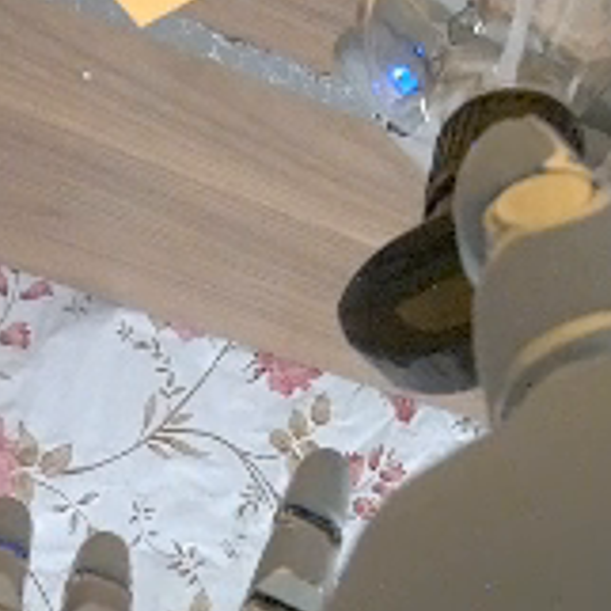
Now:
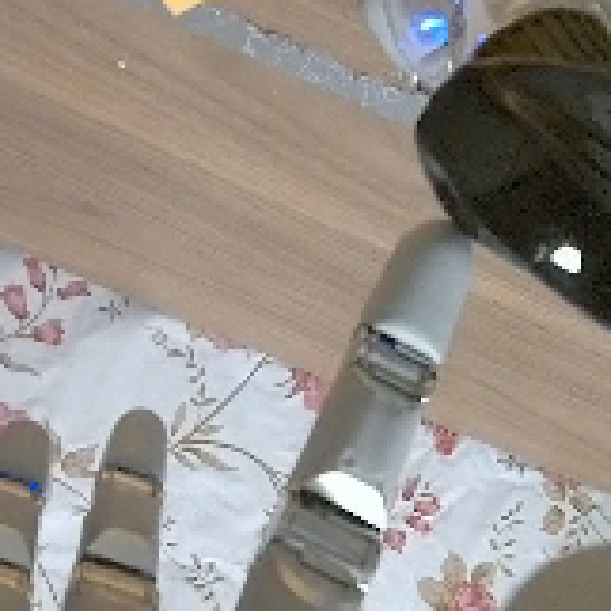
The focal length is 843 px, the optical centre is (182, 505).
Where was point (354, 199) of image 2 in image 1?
[315, 190]
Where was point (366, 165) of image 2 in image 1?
[327, 158]
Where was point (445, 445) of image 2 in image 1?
[405, 414]
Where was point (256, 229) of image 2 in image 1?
[219, 223]
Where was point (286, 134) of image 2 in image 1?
[249, 133]
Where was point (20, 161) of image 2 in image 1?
out of view
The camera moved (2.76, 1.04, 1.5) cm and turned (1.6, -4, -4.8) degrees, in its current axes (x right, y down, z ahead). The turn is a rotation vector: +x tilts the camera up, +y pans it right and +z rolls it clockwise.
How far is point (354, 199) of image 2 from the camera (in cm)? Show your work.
Same point in image 1: (315, 190)
Lens distortion: small, but non-square pixels can throw off triangulation
Depth ≈ 45.4 cm
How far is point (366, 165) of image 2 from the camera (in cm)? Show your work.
Same point in image 1: (327, 158)
Lens distortion: small, but non-square pixels can throw off triangulation
Depth ≈ 42.8 cm
